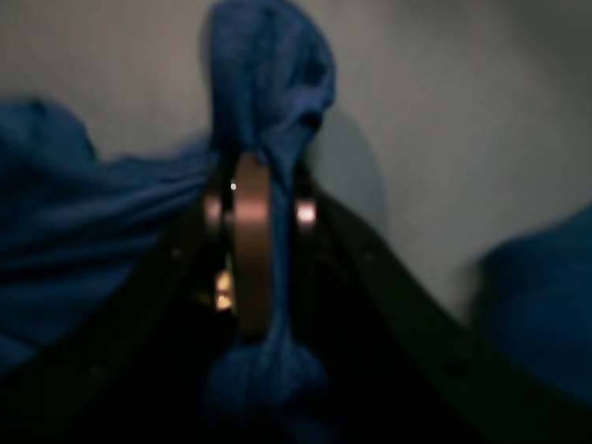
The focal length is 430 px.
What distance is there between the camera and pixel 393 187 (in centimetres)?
12.5

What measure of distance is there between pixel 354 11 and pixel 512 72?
4.9 cm

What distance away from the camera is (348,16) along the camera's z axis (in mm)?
130

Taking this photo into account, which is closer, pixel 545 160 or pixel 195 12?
pixel 545 160

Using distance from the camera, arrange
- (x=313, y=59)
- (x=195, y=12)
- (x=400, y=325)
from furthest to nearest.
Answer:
(x=195, y=12), (x=313, y=59), (x=400, y=325)

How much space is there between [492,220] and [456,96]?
3.4cm

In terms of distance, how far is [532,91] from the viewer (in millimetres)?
109

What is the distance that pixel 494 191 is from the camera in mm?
114

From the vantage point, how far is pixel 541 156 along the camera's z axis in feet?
0.358

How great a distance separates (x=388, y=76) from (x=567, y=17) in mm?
44

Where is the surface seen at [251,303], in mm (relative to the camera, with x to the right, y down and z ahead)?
(-10, 18, 97)

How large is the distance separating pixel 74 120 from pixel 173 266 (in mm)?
130

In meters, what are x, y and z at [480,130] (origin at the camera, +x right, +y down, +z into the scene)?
(0.048, -0.024, 0.115)

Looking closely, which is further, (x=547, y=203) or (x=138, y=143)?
(x=138, y=143)

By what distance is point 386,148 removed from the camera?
126 mm

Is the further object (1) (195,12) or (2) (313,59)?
(1) (195,12)

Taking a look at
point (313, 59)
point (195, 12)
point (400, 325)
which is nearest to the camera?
point (400, 325)

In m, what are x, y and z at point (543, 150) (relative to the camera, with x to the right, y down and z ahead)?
(0.061, -0.018, 0.109)

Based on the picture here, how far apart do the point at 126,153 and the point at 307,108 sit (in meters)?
0.086

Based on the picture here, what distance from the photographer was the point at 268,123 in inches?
4.23

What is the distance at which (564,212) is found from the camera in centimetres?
10.8

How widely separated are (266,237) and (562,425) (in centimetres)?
6.1

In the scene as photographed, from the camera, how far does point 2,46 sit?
0.207m
